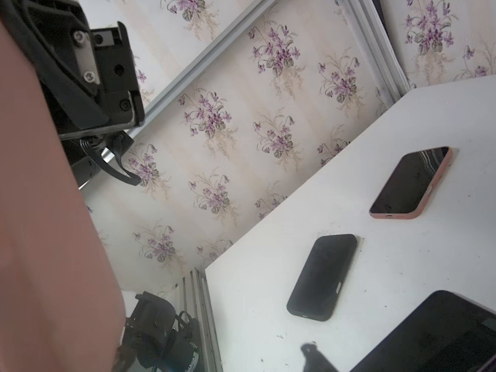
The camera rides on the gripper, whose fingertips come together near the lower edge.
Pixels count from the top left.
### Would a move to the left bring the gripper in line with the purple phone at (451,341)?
No

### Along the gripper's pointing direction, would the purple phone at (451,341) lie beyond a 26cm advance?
No

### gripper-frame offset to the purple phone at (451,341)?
23.0cm to the right / 12.0cm down / 10.8cm forward

